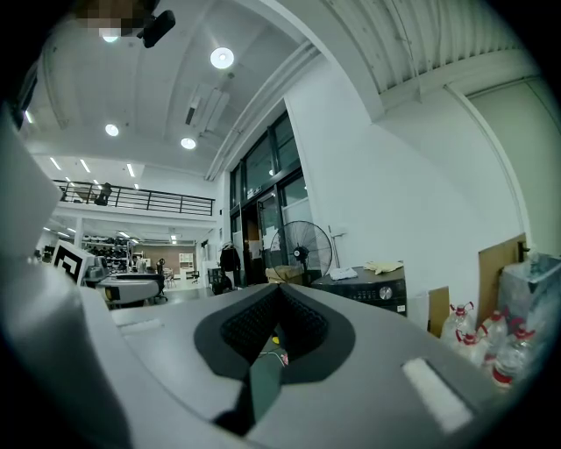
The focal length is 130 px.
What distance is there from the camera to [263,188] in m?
3.15

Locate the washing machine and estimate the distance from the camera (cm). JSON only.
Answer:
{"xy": [372, 288], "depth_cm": 57.6}

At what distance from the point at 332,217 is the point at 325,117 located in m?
1.55

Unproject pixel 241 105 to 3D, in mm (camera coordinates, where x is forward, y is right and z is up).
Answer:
(3267, -1220, 3545)

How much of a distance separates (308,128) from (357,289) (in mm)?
2341

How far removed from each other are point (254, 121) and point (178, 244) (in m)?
8.29

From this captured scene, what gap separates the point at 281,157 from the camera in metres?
3.04

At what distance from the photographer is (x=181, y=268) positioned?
691.9cm

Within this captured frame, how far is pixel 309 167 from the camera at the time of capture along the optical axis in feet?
6.23

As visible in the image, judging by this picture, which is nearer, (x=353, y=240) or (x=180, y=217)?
(x=353, y=240)

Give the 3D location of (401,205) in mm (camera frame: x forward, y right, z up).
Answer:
(1034, 1179, 140)

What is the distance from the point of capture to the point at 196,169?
4.97 m

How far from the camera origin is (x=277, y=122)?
3.19m

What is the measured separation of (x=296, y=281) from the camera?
6.025 ft

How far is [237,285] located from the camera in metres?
3.86

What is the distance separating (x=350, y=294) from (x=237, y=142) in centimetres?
493.2

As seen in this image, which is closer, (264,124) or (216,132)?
(264,124)

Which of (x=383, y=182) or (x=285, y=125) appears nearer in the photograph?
(x=383, y=182)
